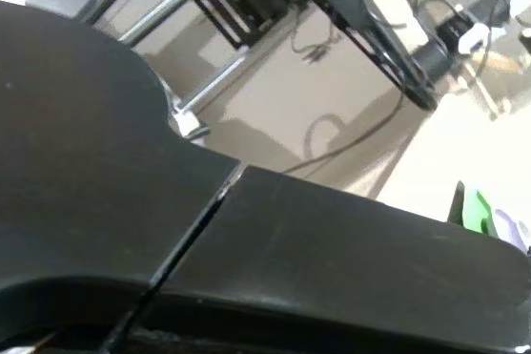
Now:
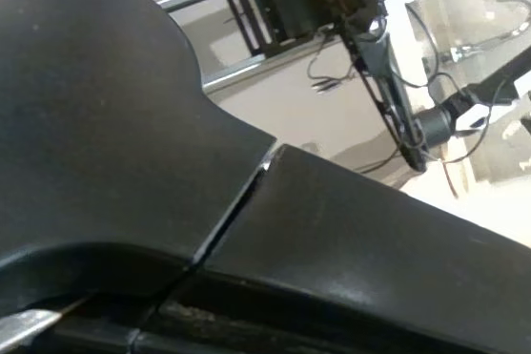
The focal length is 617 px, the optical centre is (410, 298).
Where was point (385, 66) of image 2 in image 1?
[365, 16]
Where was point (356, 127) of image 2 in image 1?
[360, 87]
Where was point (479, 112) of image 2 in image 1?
[477, 32]
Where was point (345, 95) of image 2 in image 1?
[337, 59]
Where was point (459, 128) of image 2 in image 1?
[462, 52]
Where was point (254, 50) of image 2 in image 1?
[236, 43]
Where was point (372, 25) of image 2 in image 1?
out of view
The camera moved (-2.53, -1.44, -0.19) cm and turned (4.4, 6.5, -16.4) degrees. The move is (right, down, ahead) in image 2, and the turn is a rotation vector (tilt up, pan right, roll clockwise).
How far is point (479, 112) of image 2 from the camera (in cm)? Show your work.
In image 1: (477, 32)
Lens distortion: small
Corrected for the turn = (477, 32) rotated by (-4.4, -6.5, 16.4) degrees = (470, 107)
Shift in x = 470 - 479 = -9 px, too small to triangulate
Depth by eye ~ 125.9 cm
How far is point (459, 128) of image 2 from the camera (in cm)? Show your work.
In image 1: (462, 52)
Lens distortion: small
Corrected for the turn = (462, 52) rotated by (-4.4, -6.5, 16.4) degrees = (451, 121)
Shift in x = 451 - 459 = -8 px, too small to triangulate
Depth by eye ~ 128.1 cm
